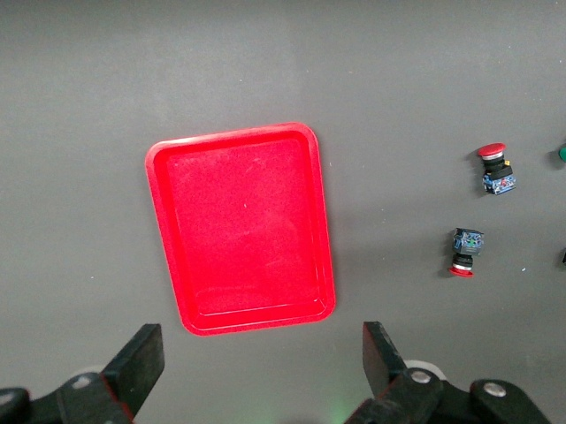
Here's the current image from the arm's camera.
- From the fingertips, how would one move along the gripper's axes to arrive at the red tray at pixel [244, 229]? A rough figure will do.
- 0.06 meters to the left; 0.00 meters up; 0.41 meters forward.
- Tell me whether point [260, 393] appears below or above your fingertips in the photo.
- Below.
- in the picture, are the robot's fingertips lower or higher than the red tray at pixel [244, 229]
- Lower.
